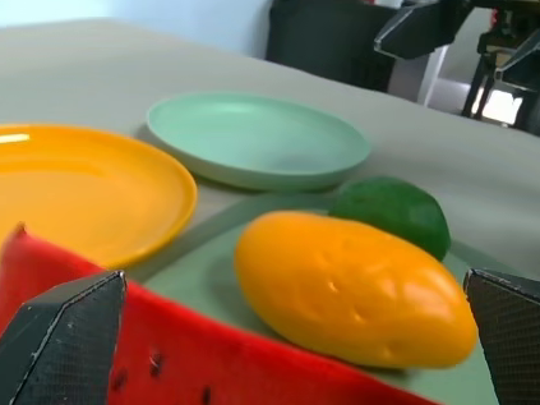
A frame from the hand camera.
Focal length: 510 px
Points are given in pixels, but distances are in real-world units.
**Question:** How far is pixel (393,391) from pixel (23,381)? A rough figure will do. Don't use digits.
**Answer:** Seventy-four millimetres

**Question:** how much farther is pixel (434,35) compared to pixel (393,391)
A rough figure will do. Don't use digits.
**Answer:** One hundred ninety-two millimetres

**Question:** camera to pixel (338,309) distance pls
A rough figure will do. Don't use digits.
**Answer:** Two hundred seven millimetres

